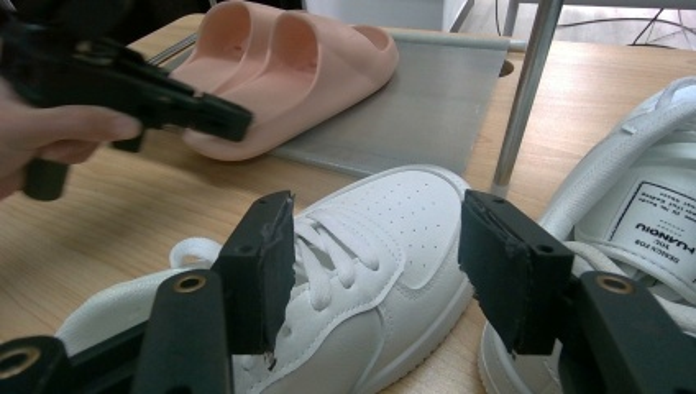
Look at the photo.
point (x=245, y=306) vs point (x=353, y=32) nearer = point (x=245, y=306)
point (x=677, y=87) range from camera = 17.9 cm
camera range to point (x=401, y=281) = 15.1 cm
